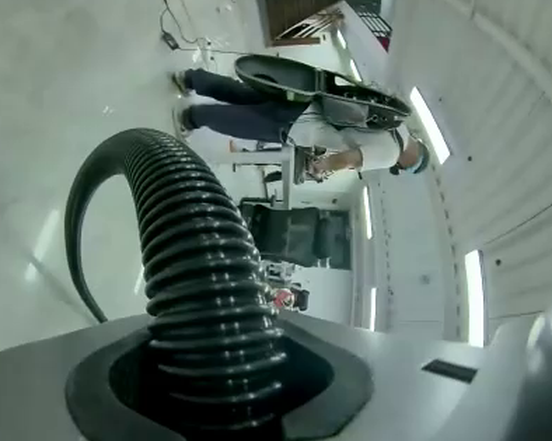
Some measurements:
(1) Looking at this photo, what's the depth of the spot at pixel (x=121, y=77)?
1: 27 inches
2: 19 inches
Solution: 1
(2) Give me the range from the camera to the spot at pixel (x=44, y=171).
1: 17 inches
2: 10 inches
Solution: 1
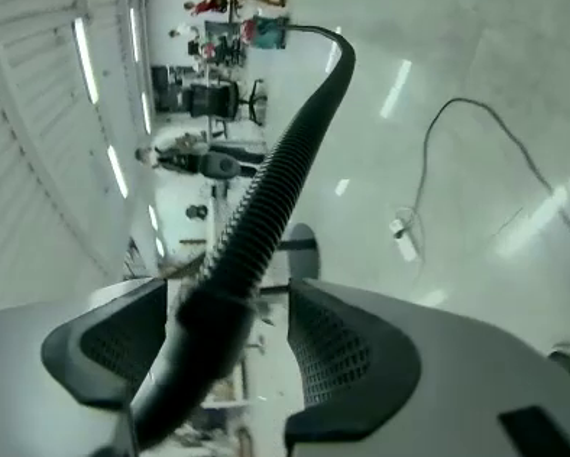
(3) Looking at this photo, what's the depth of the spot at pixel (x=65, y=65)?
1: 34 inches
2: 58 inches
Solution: 2
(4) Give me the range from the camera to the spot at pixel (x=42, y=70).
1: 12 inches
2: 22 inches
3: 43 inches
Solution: 3
